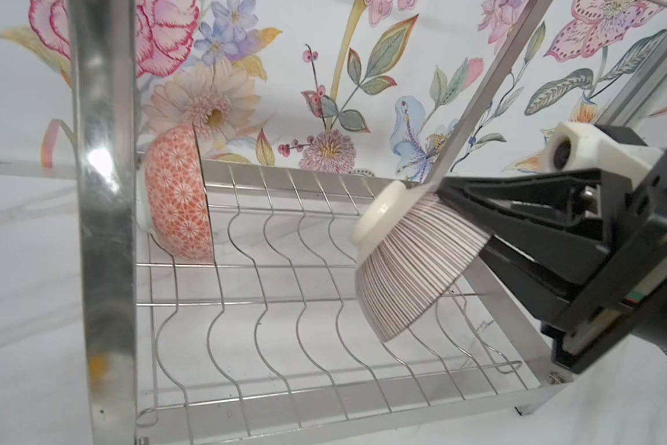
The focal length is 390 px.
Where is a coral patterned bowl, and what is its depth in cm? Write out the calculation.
Location: (174, 176)
Endpoints: (149, 202), (205, 192)
Size in pixels = √((205 − 149)² + (202 − 192)²) = 57 px
Physical size ≈ 4.5 cm
Distance = focal length × physical size ÷ size in pixels = 390 × 4.5 ÷ 57 = 30.8 cm
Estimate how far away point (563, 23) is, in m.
0.530
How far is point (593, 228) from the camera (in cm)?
16.5
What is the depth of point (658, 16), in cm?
55.1
